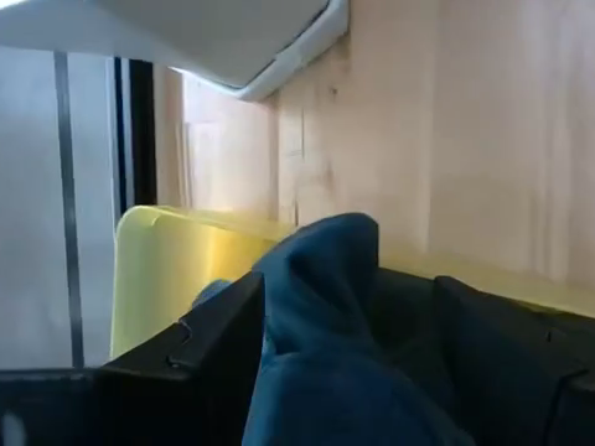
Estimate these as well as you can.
### How much farther into the scene does the point at (502, 266) lie than the dark blue hat at (321, 268)? Round it.
6 cm

### The point at (290, 349) nearer to the lens than the point at (195, 40)? (Y/N)
Y

### Is the point at (342, 351) out past 6 cm from the camera? (Y/N)
Y

### Please determine how far apart the point at (502, 266) and the point at (195, 40) are. Round it.
17 cm

### Please tell me the depth of the point at (234, 263) as seen from the camera. Round it.
25 cm

